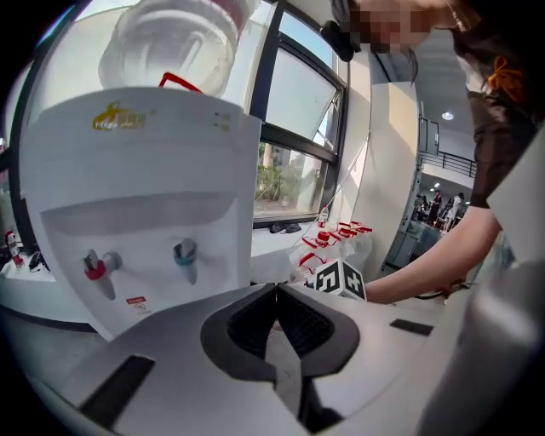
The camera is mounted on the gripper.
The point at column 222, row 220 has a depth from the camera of 15.3 cm.
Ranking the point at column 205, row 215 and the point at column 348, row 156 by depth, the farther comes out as the point at column 348, row 156.
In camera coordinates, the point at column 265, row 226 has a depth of 97.1 cm.
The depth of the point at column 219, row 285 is 18.9 cm.
